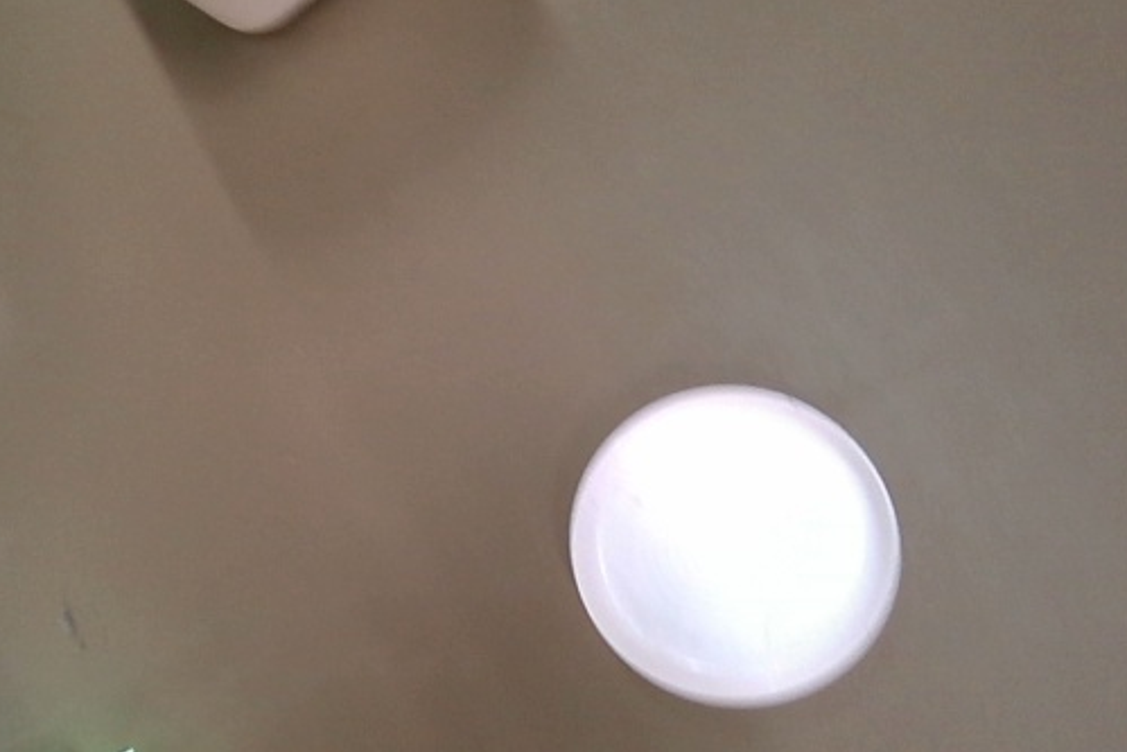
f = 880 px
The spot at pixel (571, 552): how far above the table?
roughly 15 millimeters
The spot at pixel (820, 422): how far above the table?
roughly 15 millimeters
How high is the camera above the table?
roughly 562 millimeters
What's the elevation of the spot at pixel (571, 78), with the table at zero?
roughly 0 millimeters
